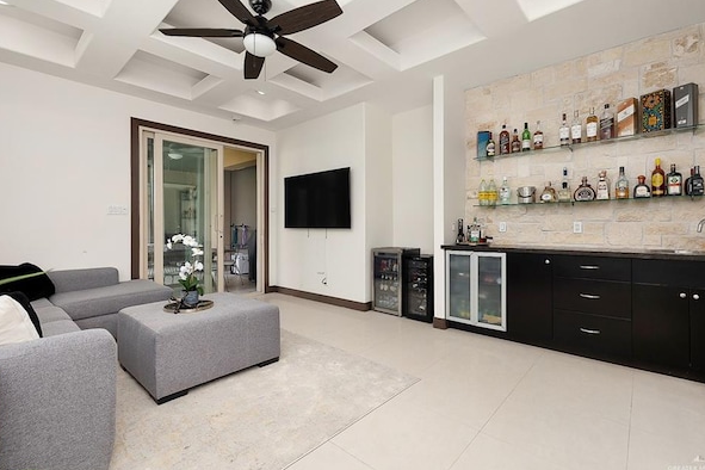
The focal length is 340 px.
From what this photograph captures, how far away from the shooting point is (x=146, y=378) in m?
2.33

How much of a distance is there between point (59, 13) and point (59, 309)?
2388 mm

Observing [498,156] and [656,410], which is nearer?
[656,410]

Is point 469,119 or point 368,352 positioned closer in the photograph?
point 368,352

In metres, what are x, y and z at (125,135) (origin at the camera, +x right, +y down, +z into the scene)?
(-2.85, -1.26, 4.32)

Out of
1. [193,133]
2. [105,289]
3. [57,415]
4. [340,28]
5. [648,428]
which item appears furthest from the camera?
[193,133]

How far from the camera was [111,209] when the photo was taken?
4.20 m

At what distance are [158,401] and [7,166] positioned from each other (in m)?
3.17

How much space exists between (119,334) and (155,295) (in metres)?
0.97

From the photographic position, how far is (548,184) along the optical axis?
359 centimetres

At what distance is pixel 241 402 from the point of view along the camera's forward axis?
2.26m

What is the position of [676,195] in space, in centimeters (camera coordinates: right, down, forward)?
(269, -33, 282)

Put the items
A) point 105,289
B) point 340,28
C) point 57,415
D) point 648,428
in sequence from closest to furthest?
point 57,415 < point 648,428 < point 340,28 < point 105,289

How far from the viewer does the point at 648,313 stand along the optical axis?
2.65 meters

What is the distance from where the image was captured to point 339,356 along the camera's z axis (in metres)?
3.02

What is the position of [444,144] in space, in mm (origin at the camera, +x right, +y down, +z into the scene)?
(1021, -1000, 3783)

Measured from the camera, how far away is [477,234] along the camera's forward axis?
12.7 feet

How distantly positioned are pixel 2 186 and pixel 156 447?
3430 millimetres

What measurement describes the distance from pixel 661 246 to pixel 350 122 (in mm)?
3649

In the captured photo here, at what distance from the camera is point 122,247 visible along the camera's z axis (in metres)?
4.27

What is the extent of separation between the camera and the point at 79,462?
1.52m

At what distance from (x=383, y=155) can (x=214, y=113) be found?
8.42 ft
